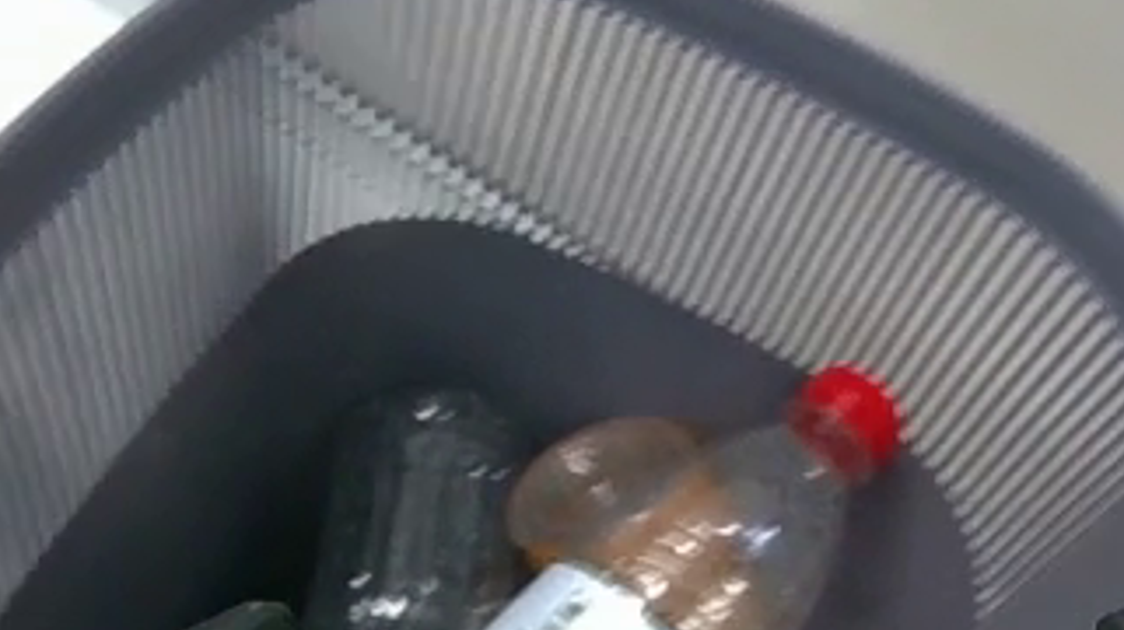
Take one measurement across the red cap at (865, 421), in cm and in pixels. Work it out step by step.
Actual size ≈ 3.1 cm
Edge pixels: (811, 381), (899, 446)
Size in the image = √((899 - 811)² + (446 - 381)²) = 109 px
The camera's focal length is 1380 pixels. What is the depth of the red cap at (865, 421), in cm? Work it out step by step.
Distance = focal length · actual size / size in the image = 1380 · 3.1 / 109 = 39.2 cm
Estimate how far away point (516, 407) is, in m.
0.45
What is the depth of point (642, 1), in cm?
34.5
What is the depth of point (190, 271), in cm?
32.7
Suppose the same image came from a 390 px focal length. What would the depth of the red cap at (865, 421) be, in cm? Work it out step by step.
Distance = focal length · actual size / size in the image = 390 · 3.1 / 109 = 11.1 cm
